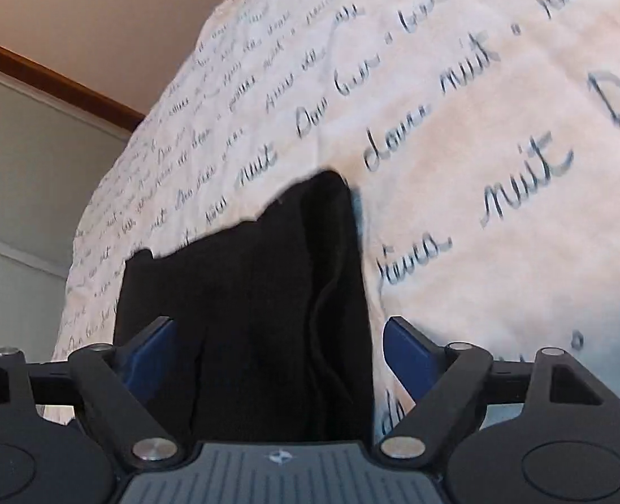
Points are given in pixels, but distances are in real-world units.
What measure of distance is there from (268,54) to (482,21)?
25.3 centimetres

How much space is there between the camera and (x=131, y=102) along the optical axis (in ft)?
5.28

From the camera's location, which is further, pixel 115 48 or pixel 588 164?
pixel 115 48

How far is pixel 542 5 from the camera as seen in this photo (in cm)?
15.5

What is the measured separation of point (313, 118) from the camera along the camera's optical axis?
0.28 metres

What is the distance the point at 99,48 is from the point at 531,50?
1664mm

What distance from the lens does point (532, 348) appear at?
129mm

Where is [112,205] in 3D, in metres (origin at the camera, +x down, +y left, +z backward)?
(-0.082, 0.357, -0.704)

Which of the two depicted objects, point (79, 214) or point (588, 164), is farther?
point (79, 214)

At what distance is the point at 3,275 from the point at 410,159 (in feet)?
3.99

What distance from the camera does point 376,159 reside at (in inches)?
8.61

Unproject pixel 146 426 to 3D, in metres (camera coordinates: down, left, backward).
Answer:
(0.030, 0.027, -0.063)

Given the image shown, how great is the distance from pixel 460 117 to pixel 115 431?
0.18 m

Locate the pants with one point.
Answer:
(280, 298)

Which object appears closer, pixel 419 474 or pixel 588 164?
pixel 419 474

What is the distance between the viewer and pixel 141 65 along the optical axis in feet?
4.80

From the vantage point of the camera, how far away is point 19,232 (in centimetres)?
110.1

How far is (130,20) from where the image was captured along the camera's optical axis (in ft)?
4.22

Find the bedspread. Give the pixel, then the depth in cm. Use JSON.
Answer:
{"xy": [540, 100], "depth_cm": 15.0}
